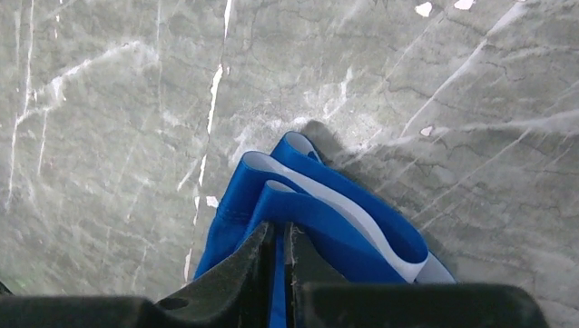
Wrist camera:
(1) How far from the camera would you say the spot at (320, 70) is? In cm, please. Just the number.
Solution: 14
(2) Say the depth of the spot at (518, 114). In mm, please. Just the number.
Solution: 108
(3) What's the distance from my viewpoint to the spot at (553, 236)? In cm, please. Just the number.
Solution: 11
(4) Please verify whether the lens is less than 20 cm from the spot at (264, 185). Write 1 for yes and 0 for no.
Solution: 1
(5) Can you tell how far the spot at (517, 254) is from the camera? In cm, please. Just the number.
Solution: 12
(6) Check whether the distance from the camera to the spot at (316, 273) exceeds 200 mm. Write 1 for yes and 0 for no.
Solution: 0
